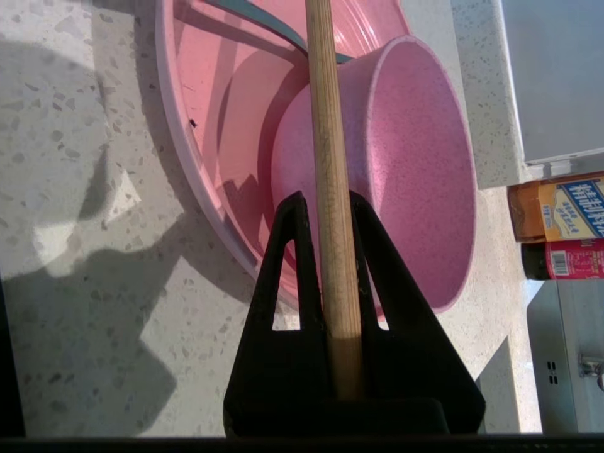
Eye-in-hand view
Where along the depth axis is the spot at (479, 357), counting from the camera? Reply in plain English.
The spot at (479, 357) sits about 36.9 cm away.
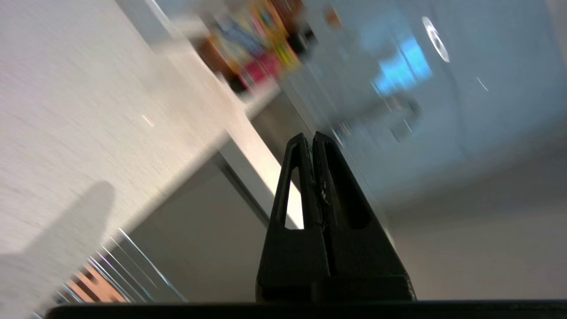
Where along the depth axis is the spot at (344, 61), counting from the camera? Reply in plain English.
The spot at (344, 61) sits about 91.4 cm away.
